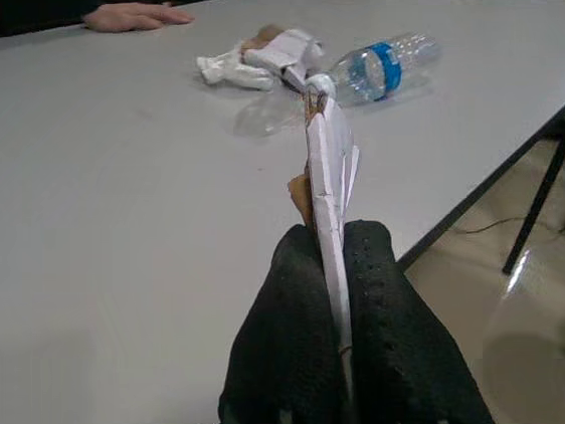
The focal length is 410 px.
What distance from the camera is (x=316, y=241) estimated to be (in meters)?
0.081

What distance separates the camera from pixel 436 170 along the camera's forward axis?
305mm

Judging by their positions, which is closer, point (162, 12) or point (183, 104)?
point (183, 104)

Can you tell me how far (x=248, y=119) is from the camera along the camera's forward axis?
1.246 ft

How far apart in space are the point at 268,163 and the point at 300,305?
10.22 inches

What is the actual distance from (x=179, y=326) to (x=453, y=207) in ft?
0.620

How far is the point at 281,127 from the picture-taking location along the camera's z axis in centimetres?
36.4

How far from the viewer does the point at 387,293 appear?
6.7 centimetres

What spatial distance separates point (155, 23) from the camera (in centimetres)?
66.0

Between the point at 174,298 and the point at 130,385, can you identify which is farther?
the point at 174,298

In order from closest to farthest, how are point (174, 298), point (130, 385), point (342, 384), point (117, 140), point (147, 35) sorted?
point (342, 384), point (130, 385), point (174, 298), point (117, 140), point (147, 35)

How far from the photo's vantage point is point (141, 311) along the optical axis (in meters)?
0.208

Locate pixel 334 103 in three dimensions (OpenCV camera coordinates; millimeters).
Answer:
(12, -26, 98)

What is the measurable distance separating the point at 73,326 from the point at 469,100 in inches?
14.99

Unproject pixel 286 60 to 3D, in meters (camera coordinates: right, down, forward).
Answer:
(0.004, -0.155, 0.425)

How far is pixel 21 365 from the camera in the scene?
186 mm

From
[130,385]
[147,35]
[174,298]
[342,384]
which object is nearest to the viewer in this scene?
[342,384]

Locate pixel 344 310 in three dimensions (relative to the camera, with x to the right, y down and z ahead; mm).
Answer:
(10, 17, 69)

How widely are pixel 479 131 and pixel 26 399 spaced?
1.175ft

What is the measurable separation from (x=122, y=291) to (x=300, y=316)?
0.182 m

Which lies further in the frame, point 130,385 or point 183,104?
point 183,104

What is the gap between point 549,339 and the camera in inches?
36.17
